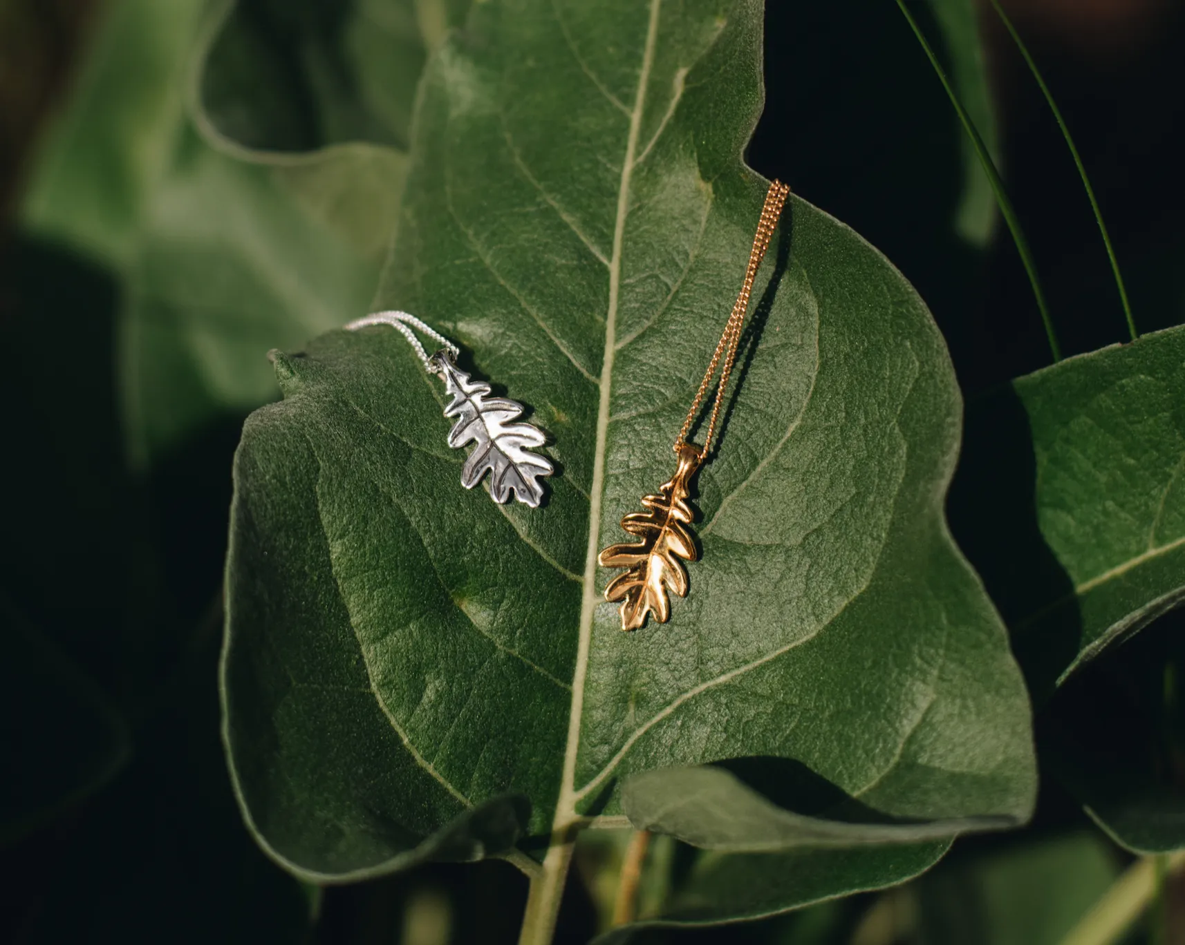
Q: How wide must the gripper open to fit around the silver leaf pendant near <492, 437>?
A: 1.0 cm.
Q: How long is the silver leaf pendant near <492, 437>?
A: 2.3 cm.
